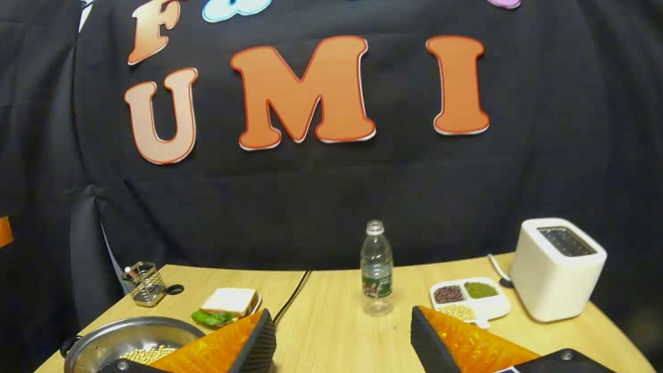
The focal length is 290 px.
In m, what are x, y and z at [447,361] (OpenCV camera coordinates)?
(0.044, 0.076, 0.084)

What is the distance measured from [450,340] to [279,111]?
70.0 cm

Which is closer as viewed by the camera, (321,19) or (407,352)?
(407,352)

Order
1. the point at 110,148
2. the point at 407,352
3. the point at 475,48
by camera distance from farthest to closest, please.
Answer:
the point at 110,148, the point at 475,48, the point at 407,352

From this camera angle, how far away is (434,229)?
2.469 ft

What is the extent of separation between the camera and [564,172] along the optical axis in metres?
0.664

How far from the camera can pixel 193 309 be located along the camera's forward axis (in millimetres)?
546

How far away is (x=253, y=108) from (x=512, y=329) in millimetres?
818

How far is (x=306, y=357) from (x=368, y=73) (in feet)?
2.367

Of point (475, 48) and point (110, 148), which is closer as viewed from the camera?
point (475, 48)

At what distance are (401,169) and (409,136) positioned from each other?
9.9 centimetres

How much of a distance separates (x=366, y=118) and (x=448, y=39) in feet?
1.118

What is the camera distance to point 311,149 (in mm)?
728

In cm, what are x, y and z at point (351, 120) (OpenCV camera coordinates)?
(5.0, -18.8, 70.3)

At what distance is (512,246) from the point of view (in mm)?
740

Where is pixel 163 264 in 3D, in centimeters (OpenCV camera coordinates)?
(-59.6, 31.3, 85.5)

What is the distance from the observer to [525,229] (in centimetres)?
48.4

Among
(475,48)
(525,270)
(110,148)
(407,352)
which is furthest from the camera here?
(110,148)

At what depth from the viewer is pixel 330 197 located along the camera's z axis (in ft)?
2.482

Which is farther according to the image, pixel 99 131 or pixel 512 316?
pixel 99 131

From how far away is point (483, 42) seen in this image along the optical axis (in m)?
0.613

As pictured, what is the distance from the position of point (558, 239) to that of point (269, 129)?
0.722 meters

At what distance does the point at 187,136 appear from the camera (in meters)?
0.734
